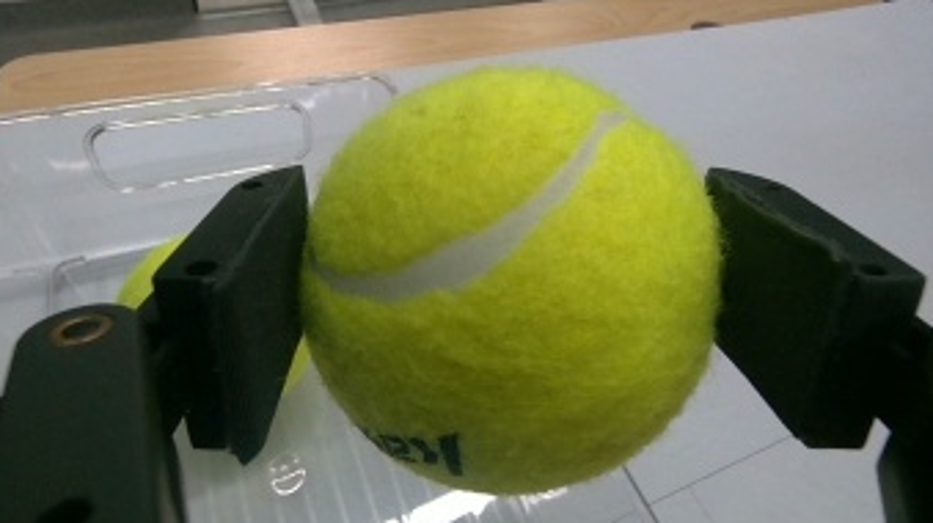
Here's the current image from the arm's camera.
Is the ball narrow enough to grasp if the fingers open to 12 cm? (yes/no)
yes
In the photo, does the bin seen at x=17, y=191 lie right or left of the ball?
left
Answer up or down. In the frame, which way is the ball from the bin seen at x=17, y=191?
down
With respect to the bin seen at x=17, y=191, where is the ball in depth from the camera: farther or closer?
closer
